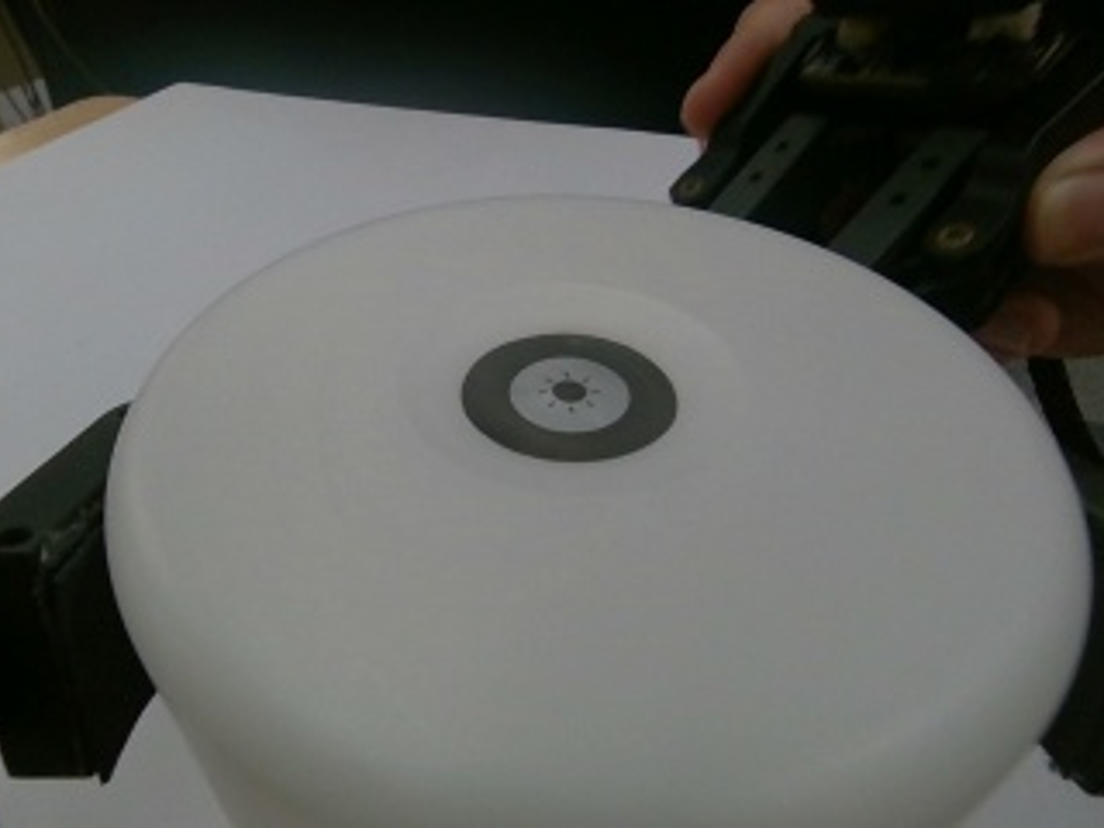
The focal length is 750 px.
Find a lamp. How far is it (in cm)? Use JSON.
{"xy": [598, 519], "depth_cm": 6.1}
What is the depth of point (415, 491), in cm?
6.3
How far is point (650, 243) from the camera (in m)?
0.092
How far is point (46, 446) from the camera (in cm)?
24.5
